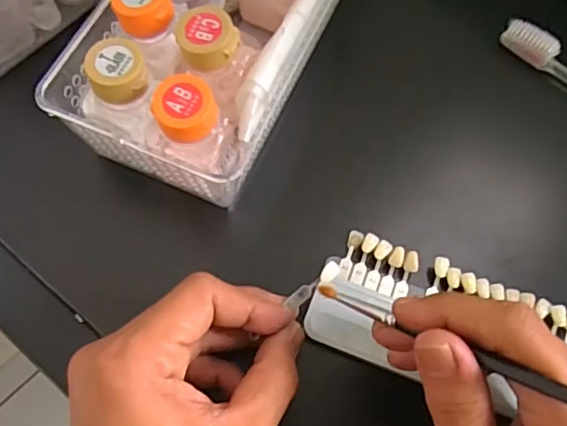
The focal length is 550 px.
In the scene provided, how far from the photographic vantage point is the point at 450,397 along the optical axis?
0.661 ft

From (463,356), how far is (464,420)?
25 mm

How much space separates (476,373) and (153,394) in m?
0.122

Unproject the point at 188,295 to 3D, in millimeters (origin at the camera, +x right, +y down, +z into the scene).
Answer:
(-40, 35, 231)

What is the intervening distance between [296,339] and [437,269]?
9.6cm

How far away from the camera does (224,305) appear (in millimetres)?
240

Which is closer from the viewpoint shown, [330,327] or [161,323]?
[161,323]

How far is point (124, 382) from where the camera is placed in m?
0.205

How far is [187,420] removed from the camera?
8.50 inches

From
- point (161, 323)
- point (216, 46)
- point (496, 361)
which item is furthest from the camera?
point (216, 46)

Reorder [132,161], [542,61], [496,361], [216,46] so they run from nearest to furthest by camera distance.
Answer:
[496,361]
[216,46]
[132,161]
[542,61]

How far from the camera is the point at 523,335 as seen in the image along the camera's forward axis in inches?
7.55

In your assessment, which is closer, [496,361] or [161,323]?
[496,361]

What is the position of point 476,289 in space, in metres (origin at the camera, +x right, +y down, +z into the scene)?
(0.107, 0.043, 0.302)

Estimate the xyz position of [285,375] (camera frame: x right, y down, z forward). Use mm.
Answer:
(1, 74, 245)

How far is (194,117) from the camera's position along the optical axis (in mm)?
266

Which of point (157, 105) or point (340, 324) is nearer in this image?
point (157, 105)

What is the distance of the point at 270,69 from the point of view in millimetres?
291

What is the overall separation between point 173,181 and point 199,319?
0.368ft

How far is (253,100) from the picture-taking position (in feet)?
0.942

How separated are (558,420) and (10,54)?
356mm

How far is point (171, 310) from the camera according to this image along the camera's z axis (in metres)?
0.226

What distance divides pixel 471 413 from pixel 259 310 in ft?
0.330
